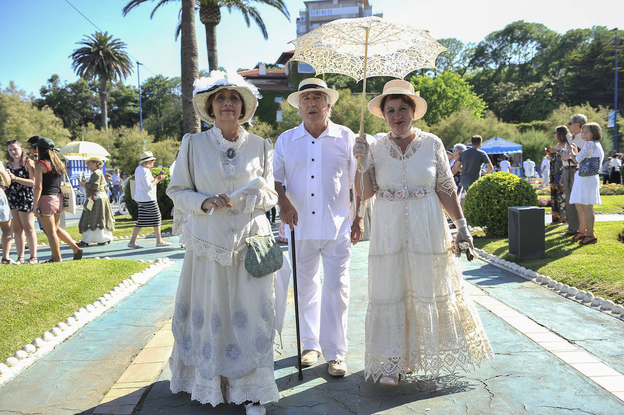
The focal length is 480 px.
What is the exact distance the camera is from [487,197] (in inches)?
370

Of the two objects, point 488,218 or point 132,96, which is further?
point 132,96

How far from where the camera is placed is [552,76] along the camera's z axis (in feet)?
225

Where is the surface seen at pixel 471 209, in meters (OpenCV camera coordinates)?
(3.21, 0.05, 9.69)

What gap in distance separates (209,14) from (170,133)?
4417cm

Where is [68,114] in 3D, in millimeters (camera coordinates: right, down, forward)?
(-29762, -11421, 58750)

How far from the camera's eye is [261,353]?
10.3ft

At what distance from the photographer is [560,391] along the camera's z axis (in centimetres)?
322

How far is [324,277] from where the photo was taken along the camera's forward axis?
13.2 ft

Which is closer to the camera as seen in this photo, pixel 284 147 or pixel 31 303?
pixel 284 147

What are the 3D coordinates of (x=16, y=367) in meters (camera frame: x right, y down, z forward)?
(-2.42, 1.30, 3.92)

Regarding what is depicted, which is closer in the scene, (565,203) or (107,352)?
(107,352)

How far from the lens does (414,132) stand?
145 inches

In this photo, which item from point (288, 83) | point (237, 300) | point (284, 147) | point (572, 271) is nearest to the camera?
point (237, 300)

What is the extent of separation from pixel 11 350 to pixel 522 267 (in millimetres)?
6382

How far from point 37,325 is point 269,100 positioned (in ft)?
157

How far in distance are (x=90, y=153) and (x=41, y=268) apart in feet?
29.9

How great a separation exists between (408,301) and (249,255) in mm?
1251

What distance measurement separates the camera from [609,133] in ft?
144

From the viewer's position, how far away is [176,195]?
10.7ft

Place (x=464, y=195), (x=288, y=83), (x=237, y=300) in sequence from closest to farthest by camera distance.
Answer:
1. (x=237, y=300)
2. (x=464, y=195)
3. (x=288, y=83)

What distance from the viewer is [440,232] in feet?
11.6

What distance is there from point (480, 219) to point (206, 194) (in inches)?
295
